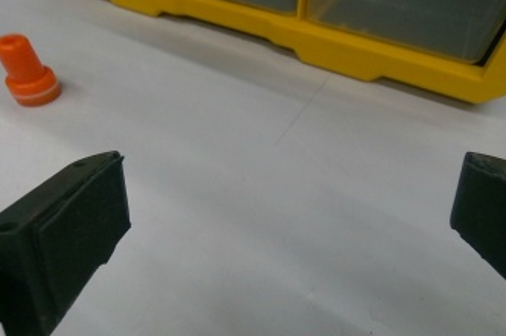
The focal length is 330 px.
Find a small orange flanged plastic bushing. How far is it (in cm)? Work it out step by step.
Position in the image: (32, 81)
Edges: (7, 78), (40, 62)
Size in pixels = √((40 − 7)² + (78 − 62)²) = 37 px
Actual size ≈ 2.0 cm
Distance from the camera = focal length × actual size ÷ size in pixels = 330 × 2.0 ÷ 37 = 17.8 cm
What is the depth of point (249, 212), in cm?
15.1
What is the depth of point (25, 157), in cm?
17.0
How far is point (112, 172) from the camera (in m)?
0.079
